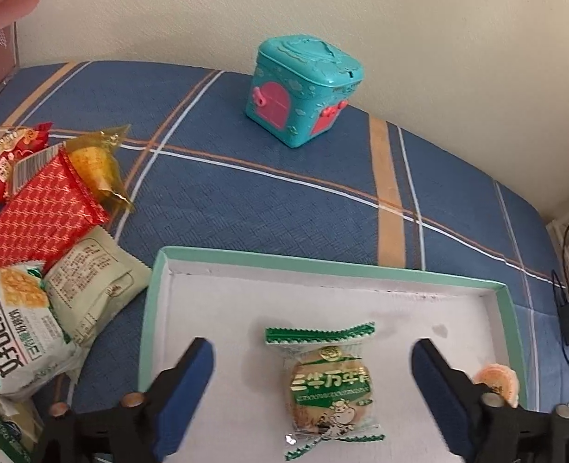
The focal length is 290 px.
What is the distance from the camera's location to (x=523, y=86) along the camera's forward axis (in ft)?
0.847

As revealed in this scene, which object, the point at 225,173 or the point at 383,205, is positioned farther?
the point at 383,205

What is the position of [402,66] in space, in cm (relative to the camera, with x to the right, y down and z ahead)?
(14.3, -21.7, 29.9)

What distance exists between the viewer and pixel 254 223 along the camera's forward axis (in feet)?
0.649

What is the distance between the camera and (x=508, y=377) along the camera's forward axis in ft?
0.433

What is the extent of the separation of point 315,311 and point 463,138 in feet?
1.193

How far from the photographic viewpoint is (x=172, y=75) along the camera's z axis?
10.83 inches

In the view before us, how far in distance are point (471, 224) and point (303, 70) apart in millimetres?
243

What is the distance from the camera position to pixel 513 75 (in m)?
0.252

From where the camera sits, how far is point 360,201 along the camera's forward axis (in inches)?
9.22

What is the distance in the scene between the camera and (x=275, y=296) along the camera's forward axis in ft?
0.578

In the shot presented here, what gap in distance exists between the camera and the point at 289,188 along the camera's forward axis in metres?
0.223

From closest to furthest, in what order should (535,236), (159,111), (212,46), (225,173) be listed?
(225,173) → (159,111) → (212,46) → (535,236)

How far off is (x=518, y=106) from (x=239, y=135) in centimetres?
39.7

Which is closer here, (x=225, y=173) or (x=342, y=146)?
(x=225, y=173)

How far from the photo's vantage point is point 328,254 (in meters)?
0.199

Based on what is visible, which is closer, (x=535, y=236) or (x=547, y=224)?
(x=535, y=236)

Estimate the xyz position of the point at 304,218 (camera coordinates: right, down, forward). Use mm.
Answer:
(15, -10, 211)

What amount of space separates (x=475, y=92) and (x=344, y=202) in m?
0.281

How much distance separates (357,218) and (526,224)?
0.355 metres

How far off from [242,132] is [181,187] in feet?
0.275

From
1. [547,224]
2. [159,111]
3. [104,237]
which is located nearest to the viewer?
[104,237]

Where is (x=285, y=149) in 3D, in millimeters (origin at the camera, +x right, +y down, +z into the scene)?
(0, -75, 251)
